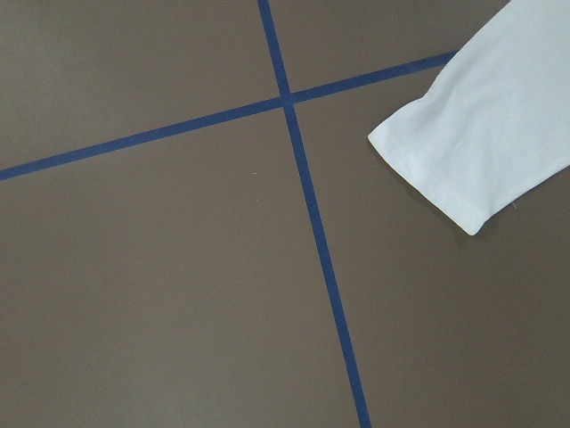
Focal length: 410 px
The depth of the spot at pixel 234,307 is 39.4 centimeters.
From the spot at pixel 210,311 to the spot at pixel 376,408 it is 18.0 centimeters.
From the lens, the spot at pixel 376,408 is about 38.7 centimeters away.
The spot at pixel 34,393 sits 40.8 centimeters from the camera.
